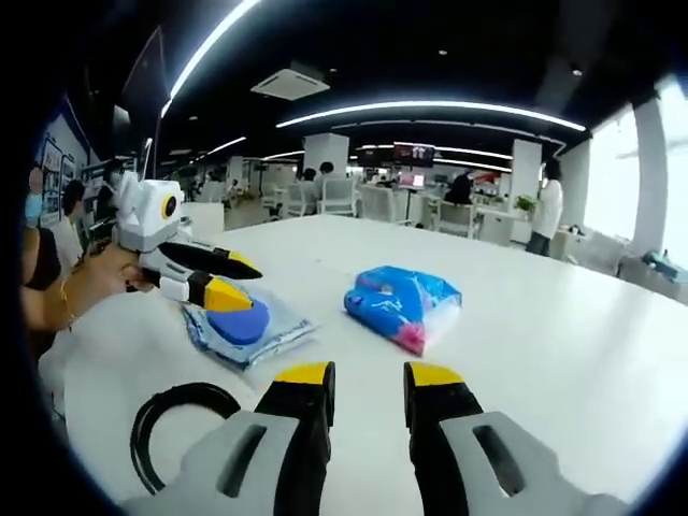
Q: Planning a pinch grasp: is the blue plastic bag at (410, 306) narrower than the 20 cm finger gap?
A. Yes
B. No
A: A.
